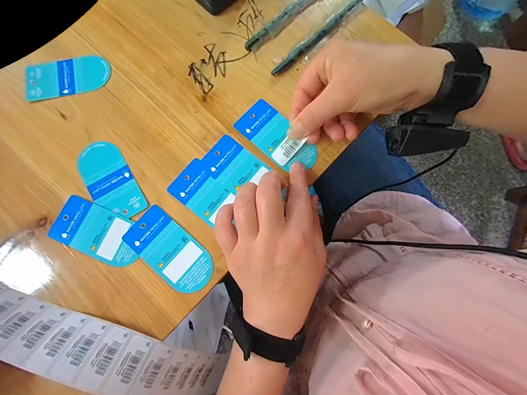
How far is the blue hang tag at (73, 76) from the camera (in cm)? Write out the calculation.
Edge pixels: (24, 85), (111, 69)
Real span ≈ 10.1 cm
Span in pixels = sqrt((111 - 24)^2 + (85 - 69)^2) = 88 px
Focal length ≈ 250 px
Depth = focal length * real span / span in pixels = 250 * 10.1 / 88 = 28.7 cm
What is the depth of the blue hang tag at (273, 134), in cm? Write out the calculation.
Edge pixels: (247, 110), (311, 167)
Real span ≈ 9.3 cm
Span in pixels = sqrt((311 - 247)^2 + (167 - 110)^2) = 86 px
Depth = focal length * real span / span in pixels = 250 * 9.3 / 86 = 27.0 cm
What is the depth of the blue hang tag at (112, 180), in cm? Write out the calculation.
Edge pixels: (90, 144), (129, 218)
Real span ≈ 8.7 cm
Span in pixels = sqrt((129 - 90)^2 + (218 - 144)^2) = 84 px
Depth = focal length * real span / span in pixels = 250 * 8.7 / 84 = 25.9 cm
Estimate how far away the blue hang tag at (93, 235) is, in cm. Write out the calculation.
Edge pixels: (56, 218), (138, 257)
Real span ≈ 9.1 cm
Span in pixels = sqrt((138 - 56)^2 + (257 - 218)^2) = 91 px
Depth = focal length * real span / span in pixels = 250 * 9.1 / 91 = 25.0 cm
